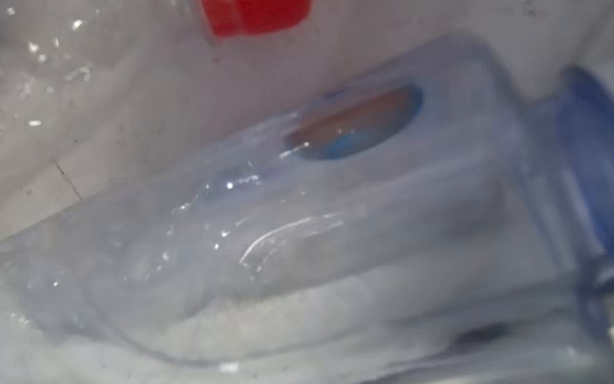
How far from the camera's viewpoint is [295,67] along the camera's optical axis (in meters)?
0.102

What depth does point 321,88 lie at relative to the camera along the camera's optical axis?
103mm

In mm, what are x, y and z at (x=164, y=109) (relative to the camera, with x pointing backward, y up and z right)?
(-110, 20, -37)

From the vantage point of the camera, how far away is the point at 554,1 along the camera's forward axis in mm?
92

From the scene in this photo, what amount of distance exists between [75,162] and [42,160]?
0.012 metres

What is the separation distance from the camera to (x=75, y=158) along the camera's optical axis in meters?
0.120

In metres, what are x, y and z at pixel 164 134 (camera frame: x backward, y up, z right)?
(-0.112, 0.014, -0.038)

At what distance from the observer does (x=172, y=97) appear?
10.8cm

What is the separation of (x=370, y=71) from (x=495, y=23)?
0.078 feet

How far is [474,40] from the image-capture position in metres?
0.096

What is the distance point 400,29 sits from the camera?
97 millimetres

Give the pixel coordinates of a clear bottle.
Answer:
(269,293)

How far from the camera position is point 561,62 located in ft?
0.314
